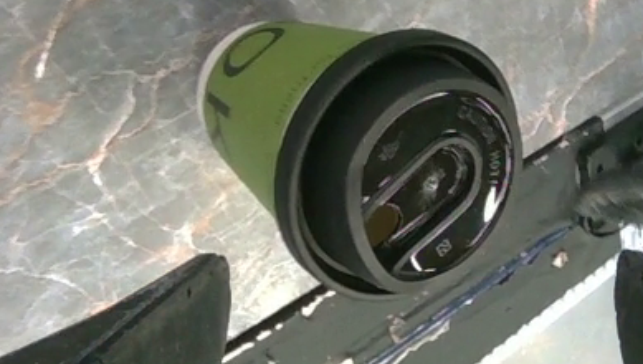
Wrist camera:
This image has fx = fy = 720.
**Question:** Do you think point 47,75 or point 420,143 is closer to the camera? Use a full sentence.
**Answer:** From the camera's viewpoint, the closer of point 47,75 and point 420,143 is point 420,143.

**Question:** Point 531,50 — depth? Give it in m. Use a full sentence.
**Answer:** The camera is separated from point 531,50 by 0.387 m.

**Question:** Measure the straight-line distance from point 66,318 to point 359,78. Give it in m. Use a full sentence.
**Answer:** The distance separating point 66,318 and point 359,78 is roughly 0.172 m.

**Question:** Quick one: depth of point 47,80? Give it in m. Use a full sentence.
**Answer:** The camera sees point 47,80 at a depth of 0.272 m.

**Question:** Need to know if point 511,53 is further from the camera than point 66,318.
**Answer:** Yes

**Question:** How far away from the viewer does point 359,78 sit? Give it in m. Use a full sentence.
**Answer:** Point 359,78 appears at a camera distance of 0.209 m.

